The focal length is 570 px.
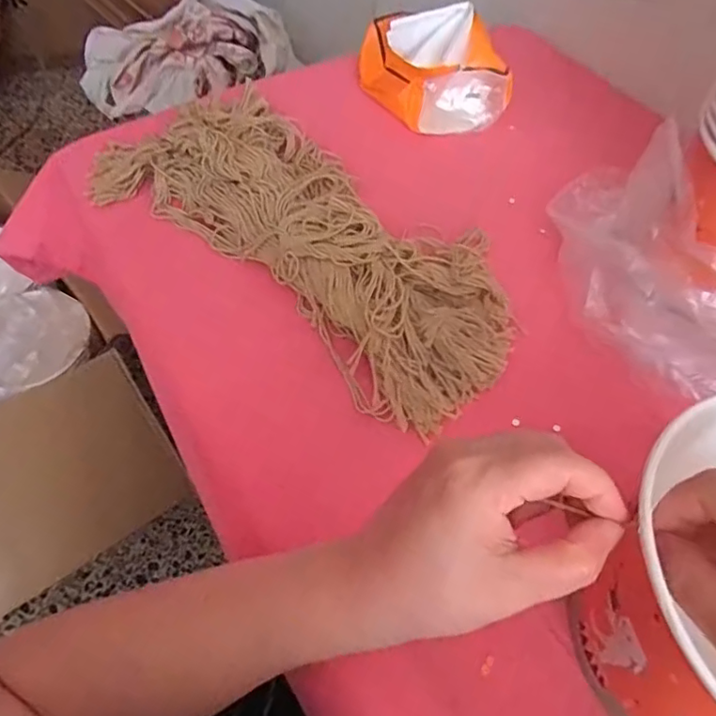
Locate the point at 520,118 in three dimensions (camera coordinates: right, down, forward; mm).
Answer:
(171, -252, 598)

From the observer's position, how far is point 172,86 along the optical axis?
3.440 ft

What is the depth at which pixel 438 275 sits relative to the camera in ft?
1.387

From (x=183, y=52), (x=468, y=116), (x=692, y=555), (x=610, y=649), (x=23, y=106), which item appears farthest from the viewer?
(x=23, y=106)

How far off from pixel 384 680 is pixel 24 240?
1.699 ft

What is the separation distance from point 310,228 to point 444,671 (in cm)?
30.9

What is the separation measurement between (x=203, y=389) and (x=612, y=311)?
12.39 inches

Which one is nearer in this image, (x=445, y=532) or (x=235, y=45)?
(x=445, y=532)

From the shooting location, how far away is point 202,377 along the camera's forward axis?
17.11 inches

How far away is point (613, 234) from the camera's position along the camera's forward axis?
462mm

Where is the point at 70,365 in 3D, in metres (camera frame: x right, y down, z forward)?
(-0.390, 0.010, 0.770)

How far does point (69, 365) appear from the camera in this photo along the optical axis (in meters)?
0.768

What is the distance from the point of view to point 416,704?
30.6 cm

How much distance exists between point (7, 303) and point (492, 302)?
713mm

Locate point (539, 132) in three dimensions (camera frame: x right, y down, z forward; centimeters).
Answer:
(19.1, -23.6, 59.7)

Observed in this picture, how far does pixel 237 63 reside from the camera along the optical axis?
106.0cm

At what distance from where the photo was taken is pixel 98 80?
3.706 feet

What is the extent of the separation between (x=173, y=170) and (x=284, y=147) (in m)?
0.107

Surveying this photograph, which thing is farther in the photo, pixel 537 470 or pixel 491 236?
pixel 491 236

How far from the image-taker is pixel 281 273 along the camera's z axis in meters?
0.440

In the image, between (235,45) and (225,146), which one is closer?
(225,146)

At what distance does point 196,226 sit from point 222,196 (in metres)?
0.034

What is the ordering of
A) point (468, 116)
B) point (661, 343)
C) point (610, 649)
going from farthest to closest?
point (468, 116)
point (661, 343)
point (610, 649)
